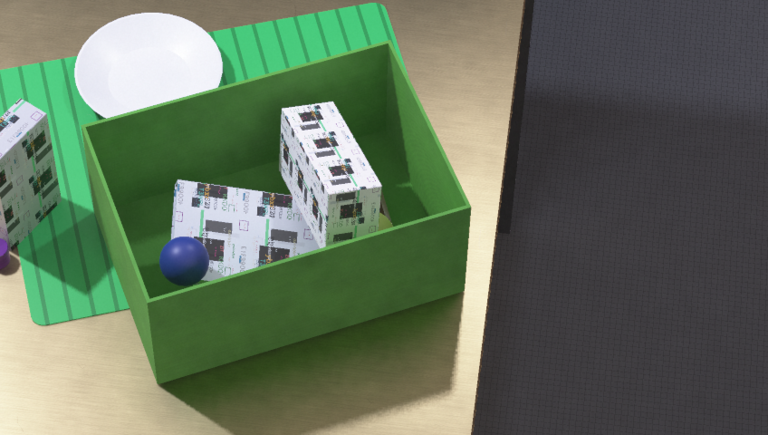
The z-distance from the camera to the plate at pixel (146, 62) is 2.87 m.
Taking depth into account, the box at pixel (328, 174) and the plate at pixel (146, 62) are 0.42 m apart.
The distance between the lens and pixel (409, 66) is 2.88 m.
